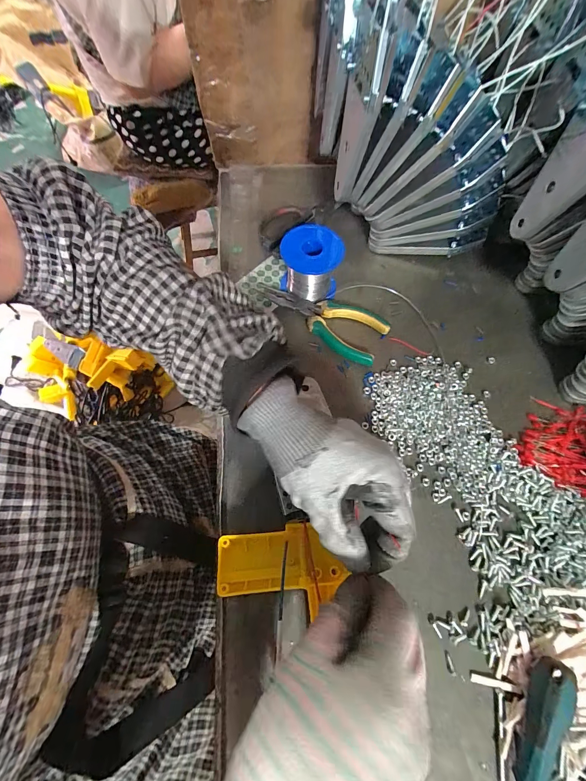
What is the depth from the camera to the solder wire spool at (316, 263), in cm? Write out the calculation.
Opposite edges: (313, 223), (314, 303)
Physical span parallel to the image plane: about 8.9 cm
Apparent span = sqrt((314 - 313)^2 + (303 - 223)^2) = 80 px
Focal length: about 320 px
Distance = focal length * physical span / apparent span = 320 * 8.9 / 80 = 35.6 cm
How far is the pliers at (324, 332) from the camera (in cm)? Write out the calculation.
Opposite edges: (262, 285), (372, 364)
Physical span parallel to the image plane: about 15.5 cm
Apparent span = sqrt((372 - 262)^2 + (364 - 285)^2) = 135 px
Distance = focal length * physical span / apparent span = 320 * 15.5 / 135 = 36.7 cm
